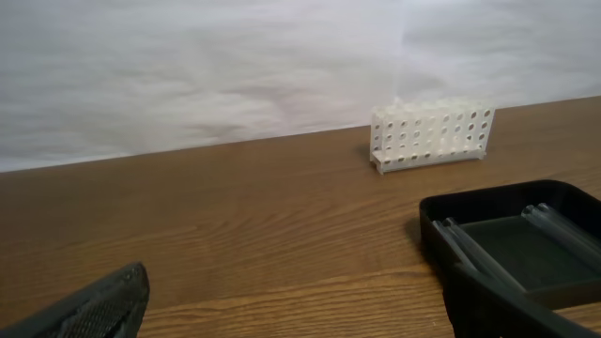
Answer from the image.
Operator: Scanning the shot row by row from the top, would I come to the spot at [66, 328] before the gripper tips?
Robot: No.
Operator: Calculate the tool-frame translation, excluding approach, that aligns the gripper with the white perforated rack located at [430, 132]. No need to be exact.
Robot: 0.20 meters to the right; 0.08 meters down.
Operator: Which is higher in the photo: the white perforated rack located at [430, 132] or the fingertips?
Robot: The white perforated rack located at [430, 132].
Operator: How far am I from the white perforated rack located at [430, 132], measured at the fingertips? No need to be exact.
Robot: ~0.43 meters.
